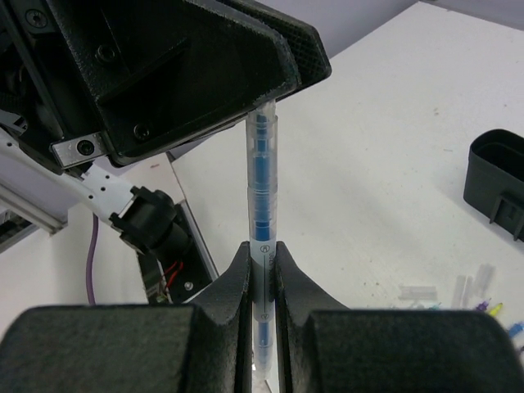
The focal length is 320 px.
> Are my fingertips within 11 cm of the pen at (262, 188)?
Yes.
